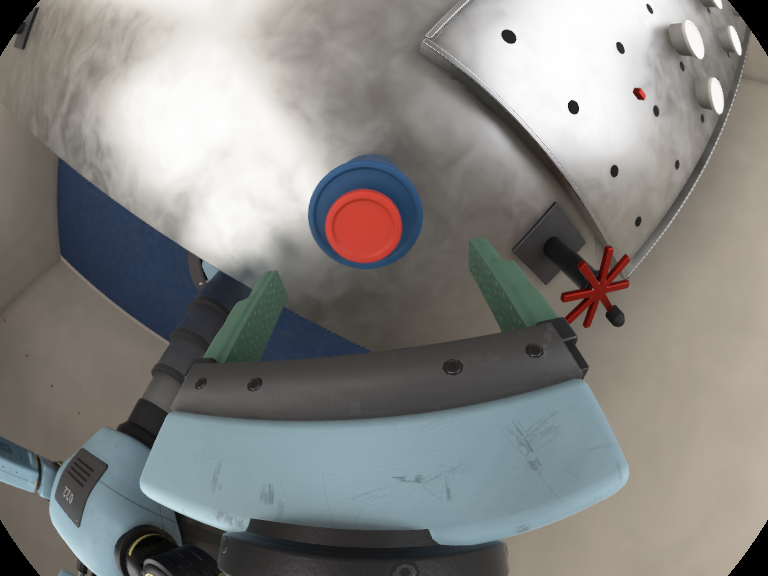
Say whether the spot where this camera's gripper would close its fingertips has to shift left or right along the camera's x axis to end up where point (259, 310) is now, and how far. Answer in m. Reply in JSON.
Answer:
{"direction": "left", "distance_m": 0.055}

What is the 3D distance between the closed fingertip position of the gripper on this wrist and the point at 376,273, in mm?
227

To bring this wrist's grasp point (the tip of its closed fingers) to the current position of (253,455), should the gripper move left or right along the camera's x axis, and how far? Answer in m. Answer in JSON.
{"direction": "left", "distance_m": 0.021}

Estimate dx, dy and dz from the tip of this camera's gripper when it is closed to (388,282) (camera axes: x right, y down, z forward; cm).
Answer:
(1.3, 0.3, 23.6)

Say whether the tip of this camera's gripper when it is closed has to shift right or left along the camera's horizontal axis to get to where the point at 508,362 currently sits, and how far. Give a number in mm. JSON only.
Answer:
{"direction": "right", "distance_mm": 35}

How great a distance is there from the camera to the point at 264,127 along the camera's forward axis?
0.263 metres

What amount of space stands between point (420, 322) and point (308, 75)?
15.16 inches

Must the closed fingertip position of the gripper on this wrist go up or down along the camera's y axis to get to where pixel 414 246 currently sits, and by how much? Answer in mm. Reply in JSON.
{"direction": "up", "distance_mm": 45}

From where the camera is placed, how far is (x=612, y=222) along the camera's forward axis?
313 mm

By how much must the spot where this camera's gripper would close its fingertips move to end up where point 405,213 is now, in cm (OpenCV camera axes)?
(2.4, -4.9, 6.0)

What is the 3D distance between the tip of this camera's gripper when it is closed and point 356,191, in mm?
63

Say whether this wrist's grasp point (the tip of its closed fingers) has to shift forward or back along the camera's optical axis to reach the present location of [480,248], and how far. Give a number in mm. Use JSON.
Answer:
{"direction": "back", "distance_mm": 21}

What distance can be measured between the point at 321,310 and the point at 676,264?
1.290 metres

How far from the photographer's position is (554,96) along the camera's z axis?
0.225m

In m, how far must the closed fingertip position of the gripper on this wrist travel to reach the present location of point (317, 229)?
0.090

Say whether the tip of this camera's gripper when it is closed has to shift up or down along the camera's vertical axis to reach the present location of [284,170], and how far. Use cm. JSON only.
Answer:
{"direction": "up", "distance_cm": 13.3}

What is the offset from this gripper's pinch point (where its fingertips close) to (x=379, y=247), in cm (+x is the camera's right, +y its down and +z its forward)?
(0.3, -2.0, 5.0)

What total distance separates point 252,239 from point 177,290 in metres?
1.480

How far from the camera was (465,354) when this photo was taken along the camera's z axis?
0.061 metres

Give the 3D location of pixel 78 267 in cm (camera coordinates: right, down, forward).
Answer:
(-253.4, -17.0, 119.1)
